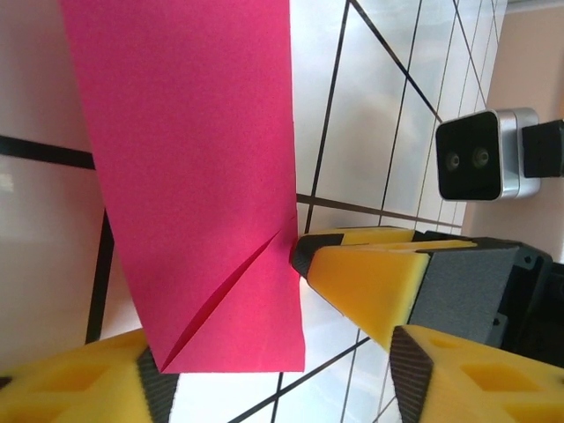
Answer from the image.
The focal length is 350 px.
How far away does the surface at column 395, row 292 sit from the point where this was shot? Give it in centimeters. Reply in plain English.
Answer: I'd estimate 11.3 centimetres.
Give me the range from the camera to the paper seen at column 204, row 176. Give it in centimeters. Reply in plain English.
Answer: About 8.7 centimetres from the camera.
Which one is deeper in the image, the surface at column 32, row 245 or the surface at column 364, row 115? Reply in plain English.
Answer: The surface at column 364, row 115.
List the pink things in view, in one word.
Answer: Paper
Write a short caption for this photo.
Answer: A yellow and black robot gripper touches a creased strip of bright pink paper on a white tiled surface.
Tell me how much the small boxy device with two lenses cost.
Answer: Can't tell from the photo.
